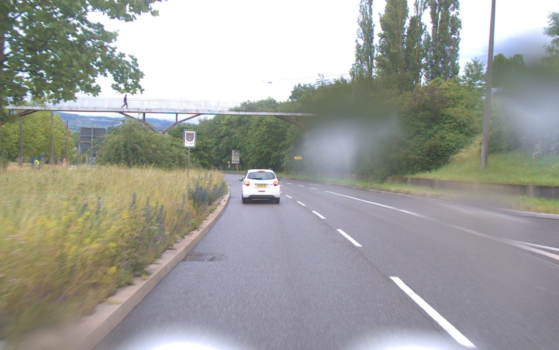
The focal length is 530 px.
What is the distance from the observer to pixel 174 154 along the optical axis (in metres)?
36.6

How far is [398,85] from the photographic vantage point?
214ft

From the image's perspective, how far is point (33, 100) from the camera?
14444 millimetres

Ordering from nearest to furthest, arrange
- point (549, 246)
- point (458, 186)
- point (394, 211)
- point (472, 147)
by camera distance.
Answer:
point (549, 246) < point (394, 211) < point (458, 186) < point (472, 147)

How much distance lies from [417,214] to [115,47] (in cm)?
1118

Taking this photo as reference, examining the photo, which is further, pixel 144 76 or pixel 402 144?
pixel 402 144

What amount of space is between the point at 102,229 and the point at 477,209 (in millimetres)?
17301

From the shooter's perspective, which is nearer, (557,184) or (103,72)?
(103,72)

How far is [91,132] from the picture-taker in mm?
49538

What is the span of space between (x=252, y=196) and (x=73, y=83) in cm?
1165

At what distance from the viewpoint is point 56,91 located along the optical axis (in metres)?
13.6

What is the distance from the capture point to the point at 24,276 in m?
4.75

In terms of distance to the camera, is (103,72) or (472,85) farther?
(472,85)

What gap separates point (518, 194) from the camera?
22.2 m

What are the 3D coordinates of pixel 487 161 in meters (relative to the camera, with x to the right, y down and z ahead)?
(11.81, -0.71, 29.89)

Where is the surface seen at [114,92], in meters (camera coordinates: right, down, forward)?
(-4.20, -2.00, 13.67)

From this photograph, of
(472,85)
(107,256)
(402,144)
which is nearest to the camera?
(107,256)

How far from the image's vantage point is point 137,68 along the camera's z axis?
42.4 ft

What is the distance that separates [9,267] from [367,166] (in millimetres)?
42356

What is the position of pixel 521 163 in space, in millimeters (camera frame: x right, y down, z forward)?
(12341, -565, 26879)

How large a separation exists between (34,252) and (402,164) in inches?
1375

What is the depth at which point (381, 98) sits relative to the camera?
64135mm

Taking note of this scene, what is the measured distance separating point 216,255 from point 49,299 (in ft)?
15.7
